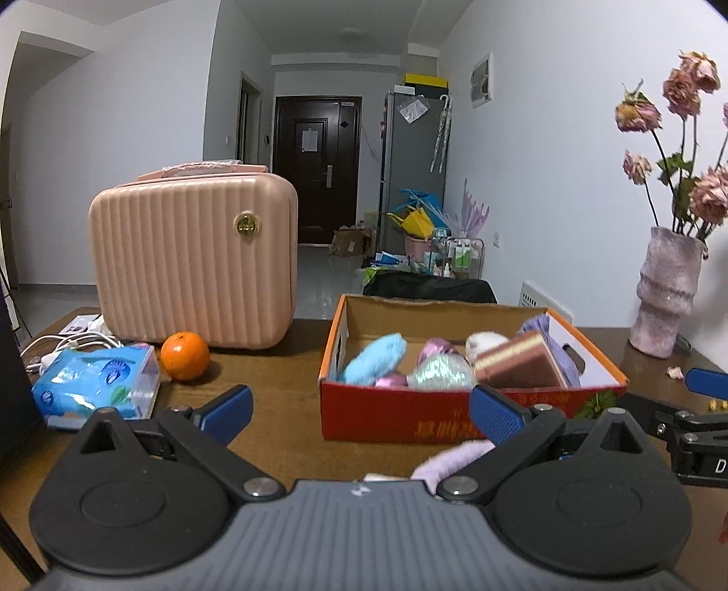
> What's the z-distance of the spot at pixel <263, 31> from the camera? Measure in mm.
About 2725 mm from the camera.
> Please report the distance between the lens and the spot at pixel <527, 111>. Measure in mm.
1314 mm or so.
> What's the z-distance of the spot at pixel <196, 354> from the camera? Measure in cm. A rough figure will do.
37 cm or so.
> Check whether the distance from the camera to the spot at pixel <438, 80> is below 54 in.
no
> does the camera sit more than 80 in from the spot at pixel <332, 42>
yes
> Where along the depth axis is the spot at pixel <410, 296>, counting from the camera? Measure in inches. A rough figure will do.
It's roughly 49 in from the lens.
